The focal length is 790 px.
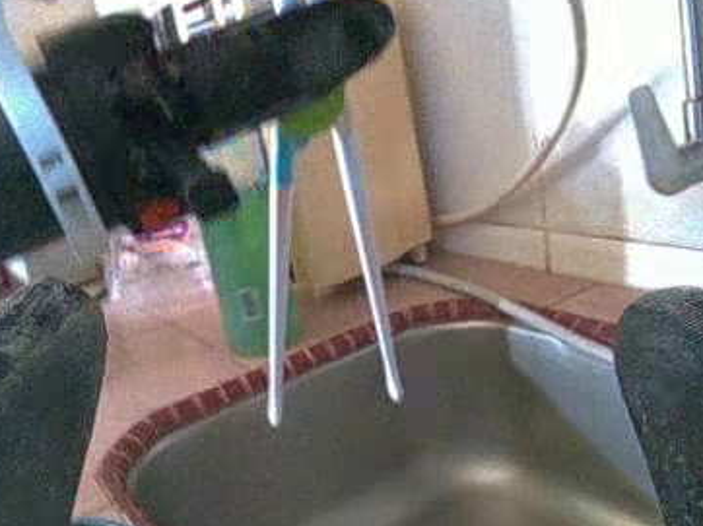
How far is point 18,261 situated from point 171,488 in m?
0.342

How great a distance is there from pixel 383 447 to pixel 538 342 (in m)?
0.150

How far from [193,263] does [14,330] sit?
0.773 metres

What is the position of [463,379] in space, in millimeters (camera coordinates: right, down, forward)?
(88, 92, 623)

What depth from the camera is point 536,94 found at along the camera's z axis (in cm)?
61.9

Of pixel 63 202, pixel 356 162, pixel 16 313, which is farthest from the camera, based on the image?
pixel 356 162

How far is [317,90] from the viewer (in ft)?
0.767

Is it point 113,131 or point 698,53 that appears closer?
point 113,131

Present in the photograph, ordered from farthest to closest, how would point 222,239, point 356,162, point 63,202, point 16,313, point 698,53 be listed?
point 222,239, point 698,53, point 356,162, point 63,202, point 16,313

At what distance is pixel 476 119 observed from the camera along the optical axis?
679 mm

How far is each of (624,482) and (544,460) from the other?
2.70 inches

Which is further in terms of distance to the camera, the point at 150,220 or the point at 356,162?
the point at 356,162

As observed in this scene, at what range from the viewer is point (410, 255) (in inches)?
28.93

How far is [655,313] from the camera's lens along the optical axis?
9.1cm

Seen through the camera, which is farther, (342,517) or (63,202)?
(342,517)

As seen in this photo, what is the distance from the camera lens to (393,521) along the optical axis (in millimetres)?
610

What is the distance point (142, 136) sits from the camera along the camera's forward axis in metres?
0.203

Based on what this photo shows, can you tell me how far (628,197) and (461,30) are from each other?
0.664 ft

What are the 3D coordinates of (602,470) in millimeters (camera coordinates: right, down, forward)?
(177, 147, 558)

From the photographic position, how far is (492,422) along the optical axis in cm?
62.3

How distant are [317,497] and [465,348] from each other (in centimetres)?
16.2

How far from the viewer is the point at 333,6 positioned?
0.233m

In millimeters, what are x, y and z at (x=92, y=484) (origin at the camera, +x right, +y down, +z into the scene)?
(-157, 134, 463)
